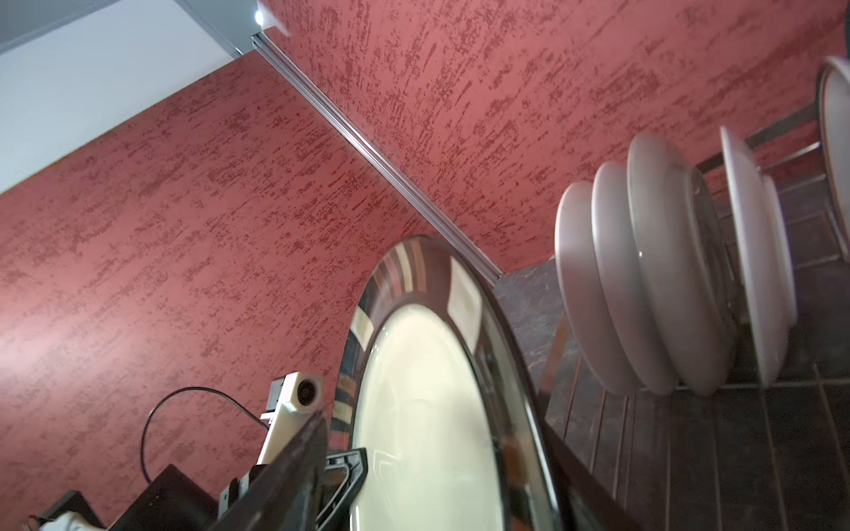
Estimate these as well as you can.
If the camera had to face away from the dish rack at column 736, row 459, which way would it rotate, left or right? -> Left.
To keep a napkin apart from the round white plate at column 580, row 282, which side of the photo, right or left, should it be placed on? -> Left.
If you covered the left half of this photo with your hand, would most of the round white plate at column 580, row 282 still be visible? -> Yes.
